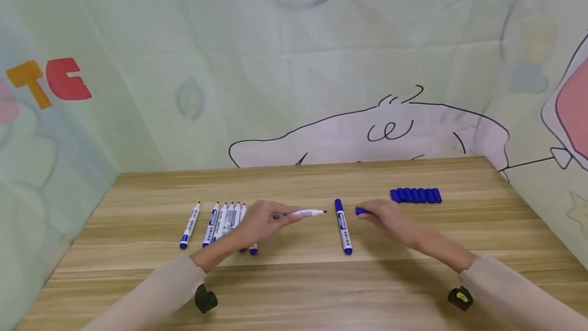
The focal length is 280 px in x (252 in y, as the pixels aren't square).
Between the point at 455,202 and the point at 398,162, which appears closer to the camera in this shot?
the point at 455,202

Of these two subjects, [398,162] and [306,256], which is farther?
[398,162]

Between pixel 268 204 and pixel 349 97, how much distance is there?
1.073 feet

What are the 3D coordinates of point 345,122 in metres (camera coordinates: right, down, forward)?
(0.122, -0.116, 0.684)

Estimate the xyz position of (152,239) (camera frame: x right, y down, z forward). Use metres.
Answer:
(-0.297, 0.172, 0.591)

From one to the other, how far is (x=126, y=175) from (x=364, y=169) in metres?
0.629

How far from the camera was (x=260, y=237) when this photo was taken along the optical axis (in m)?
0.476

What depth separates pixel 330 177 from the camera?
0.726 metres

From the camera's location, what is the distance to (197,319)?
1.550 feet

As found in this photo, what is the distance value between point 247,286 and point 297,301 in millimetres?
92

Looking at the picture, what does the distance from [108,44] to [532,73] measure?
83.7 cm

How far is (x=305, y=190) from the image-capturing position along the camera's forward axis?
2.266 feet

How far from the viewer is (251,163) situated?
762mm

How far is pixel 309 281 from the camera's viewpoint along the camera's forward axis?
1.736ft

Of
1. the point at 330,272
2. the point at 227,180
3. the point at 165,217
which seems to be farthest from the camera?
the point at 227,180

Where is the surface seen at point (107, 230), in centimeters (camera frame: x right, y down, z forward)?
(-40.7, 15.6, 61.1)

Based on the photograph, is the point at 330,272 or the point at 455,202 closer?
the point at 330,272

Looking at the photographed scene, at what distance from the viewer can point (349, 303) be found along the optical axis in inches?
19.75

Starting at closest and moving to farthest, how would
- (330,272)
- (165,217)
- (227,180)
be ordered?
(330,272), (165,217), (227,180)

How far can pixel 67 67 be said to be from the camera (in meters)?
0.550

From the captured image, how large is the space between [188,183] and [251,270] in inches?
12.13

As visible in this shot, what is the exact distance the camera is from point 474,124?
707 mm

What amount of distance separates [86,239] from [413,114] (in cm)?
79.6
